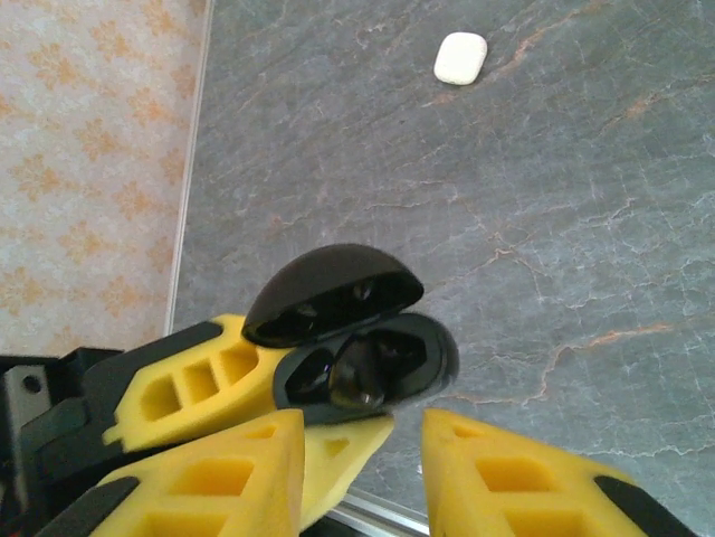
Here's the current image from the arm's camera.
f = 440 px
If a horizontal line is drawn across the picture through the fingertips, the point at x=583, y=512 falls below it.
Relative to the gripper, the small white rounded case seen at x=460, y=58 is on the right.
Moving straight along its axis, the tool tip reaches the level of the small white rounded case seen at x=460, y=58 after 0.374 m.
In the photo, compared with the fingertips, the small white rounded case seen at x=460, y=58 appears higher.
